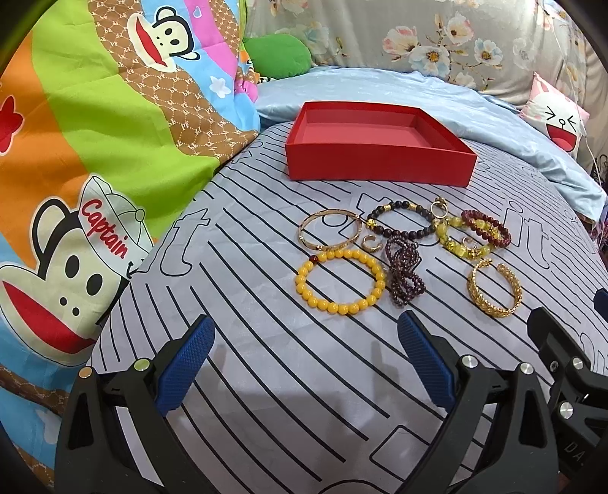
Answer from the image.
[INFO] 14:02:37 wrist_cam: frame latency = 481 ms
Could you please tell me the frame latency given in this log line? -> 481 ms
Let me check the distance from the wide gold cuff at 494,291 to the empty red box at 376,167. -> About 18.4 cm.
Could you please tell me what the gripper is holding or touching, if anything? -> The gripper's jaws are open and it isn't holding anything.
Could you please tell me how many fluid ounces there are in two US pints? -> 32 US fluid ounces
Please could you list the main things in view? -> Red box, beaded bracelets, gold-coloured bangles, striped cloth, cartoon monkey fabric, blue bedding, small cushion, gripper jaws
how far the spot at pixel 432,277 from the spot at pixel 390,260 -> About 3.9 cm.
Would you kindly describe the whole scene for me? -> Several bracelets and other pieces of jewellery lie on a grey surface with dark stripes, in front of a red open-topped box. A colourful fabric with cartoon monkeys hangs on the left, and light blue bedding and a floral fabric are in the background. The open jaws of a gripper reach in from the bottom of the view.
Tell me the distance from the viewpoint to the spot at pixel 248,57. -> About 67.0 cm.
